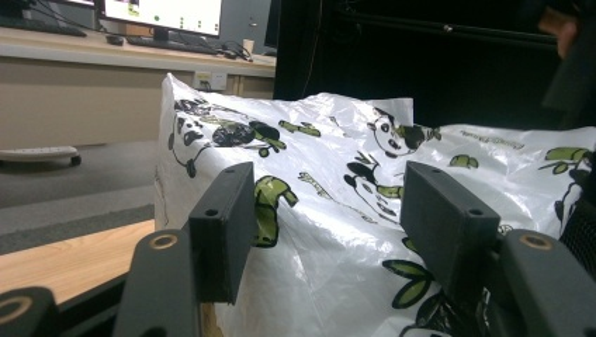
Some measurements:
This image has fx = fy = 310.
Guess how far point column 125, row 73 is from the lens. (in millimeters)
1299 millimeters
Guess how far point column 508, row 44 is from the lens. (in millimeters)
1014 millimeters
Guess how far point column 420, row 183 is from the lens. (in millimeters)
94 millimeters
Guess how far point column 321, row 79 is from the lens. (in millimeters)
1552 millimeters
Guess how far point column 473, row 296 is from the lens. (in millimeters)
77 millimeters
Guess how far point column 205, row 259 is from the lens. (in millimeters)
72 millimeters
